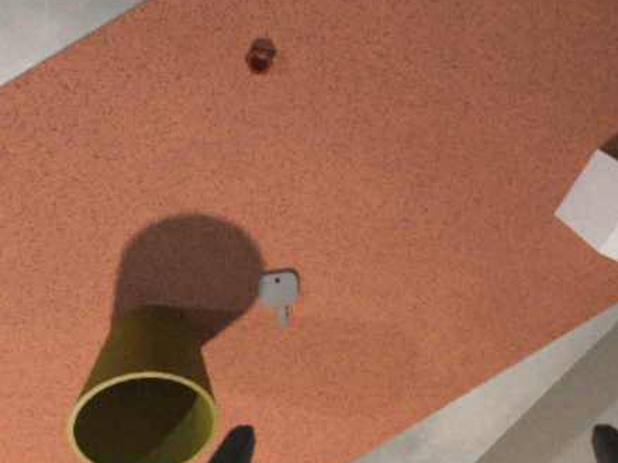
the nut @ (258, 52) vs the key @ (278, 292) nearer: The nut.
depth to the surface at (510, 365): 19.3 inches.
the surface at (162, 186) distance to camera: 14.8 inches.
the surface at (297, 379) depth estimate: 18.1 inches.
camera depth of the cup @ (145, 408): 15.9 inches.
